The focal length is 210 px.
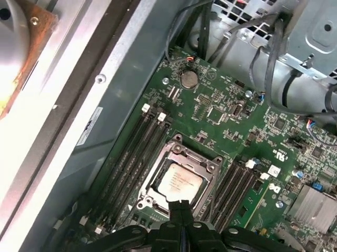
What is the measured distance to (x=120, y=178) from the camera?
0.250 metres

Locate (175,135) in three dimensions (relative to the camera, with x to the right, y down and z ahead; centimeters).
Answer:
(1.0, 0.8, 25.0)

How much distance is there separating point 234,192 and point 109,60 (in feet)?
0.707

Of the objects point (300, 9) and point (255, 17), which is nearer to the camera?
point (300, 9)

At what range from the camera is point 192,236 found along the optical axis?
0.329 ft

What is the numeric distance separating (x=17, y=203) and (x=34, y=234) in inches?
3.20

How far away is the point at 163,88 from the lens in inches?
9.85

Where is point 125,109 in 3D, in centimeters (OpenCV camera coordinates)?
(-4.4, -1.9, 21.6)

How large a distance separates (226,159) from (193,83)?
100 mm

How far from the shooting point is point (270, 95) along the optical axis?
22.0cm

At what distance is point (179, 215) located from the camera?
0.422 feet

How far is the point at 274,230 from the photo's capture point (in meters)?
0.254

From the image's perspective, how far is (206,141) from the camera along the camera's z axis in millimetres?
252

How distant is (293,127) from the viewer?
25.3 centimetres

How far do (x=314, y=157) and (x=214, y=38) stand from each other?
0.194 meters

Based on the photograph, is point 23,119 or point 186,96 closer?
point 186,96

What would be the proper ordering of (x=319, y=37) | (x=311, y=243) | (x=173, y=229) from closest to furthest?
(x=173, y=229) → (x=319, y=37) → (x=311, y=243)
